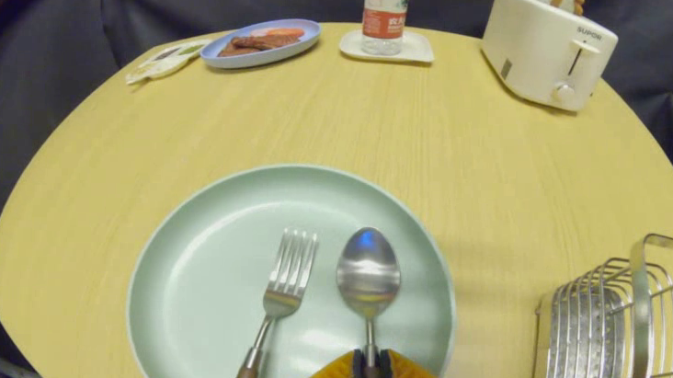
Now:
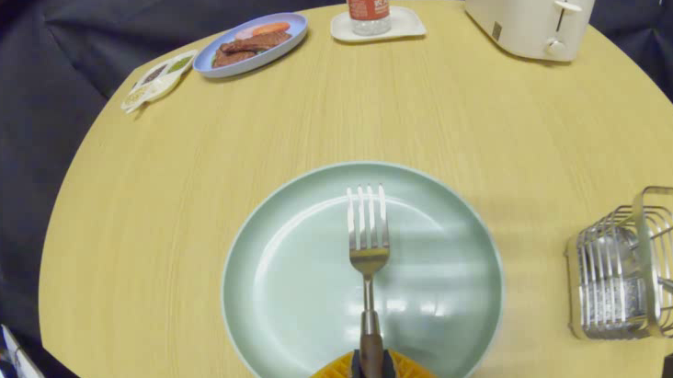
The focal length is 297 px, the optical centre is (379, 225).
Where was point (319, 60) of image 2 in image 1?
[319, 69]
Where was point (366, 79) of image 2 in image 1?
[359, 95]
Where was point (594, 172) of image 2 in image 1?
[582, 225]
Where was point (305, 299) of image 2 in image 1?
[218, 310]
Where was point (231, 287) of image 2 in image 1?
[145, 277]
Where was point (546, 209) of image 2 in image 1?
[522, 257]
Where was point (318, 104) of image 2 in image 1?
[302, 110]
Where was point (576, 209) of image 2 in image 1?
[556, 262]
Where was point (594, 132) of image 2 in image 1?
[588, 185]
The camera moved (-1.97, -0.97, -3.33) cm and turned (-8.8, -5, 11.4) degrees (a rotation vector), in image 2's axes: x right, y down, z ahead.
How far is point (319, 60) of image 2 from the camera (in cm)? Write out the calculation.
Match in image 1: (319, 69)
Lens distortion: too large to triangulate
Depth ≈ 33.9 cm
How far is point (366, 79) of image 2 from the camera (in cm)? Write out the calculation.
Match in image 1: (359, 95)
Lens distortion: too large to triangulate
Depth ≈ 31.1 cm
